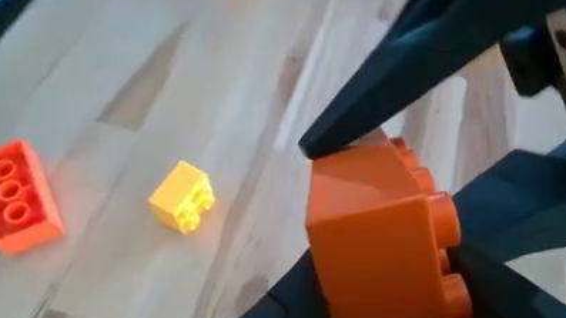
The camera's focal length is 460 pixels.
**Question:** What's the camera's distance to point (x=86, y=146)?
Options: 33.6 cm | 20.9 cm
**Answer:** 33.6 cm

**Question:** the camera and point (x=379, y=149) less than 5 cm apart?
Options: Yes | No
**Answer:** No

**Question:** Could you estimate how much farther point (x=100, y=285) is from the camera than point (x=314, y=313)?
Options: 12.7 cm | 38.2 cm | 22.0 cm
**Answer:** 22.0 cm

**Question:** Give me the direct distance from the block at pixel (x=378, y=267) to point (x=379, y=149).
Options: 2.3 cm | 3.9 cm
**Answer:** 3.9 cm

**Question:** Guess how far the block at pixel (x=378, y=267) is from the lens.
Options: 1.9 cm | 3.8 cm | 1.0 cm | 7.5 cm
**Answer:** 7.5 cm

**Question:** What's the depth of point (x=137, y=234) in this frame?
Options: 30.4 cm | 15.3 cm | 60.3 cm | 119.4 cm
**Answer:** 30.4 cm

